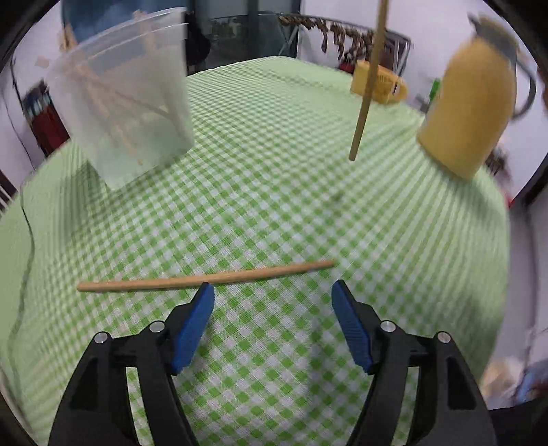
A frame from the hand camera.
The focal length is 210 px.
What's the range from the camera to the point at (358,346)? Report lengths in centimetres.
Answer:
The point at (358,346) sits about 7.7 cm away.
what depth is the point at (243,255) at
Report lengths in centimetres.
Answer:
Estimated at 17.6 cm.
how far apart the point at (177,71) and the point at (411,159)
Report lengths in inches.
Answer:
roughly 13.5 in
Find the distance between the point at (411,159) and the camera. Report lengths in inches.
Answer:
It's roughly 10.6 in from the lens.
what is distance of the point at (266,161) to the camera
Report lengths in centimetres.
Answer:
It's roughly 23.8 cm from the lens.
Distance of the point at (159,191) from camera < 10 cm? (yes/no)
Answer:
No.
